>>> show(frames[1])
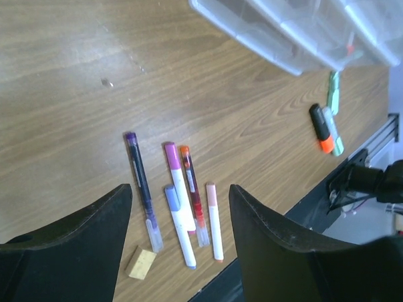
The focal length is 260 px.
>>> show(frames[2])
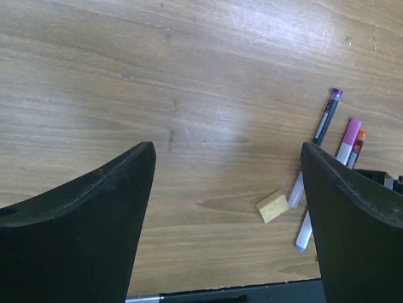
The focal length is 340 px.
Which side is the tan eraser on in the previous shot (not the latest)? Left
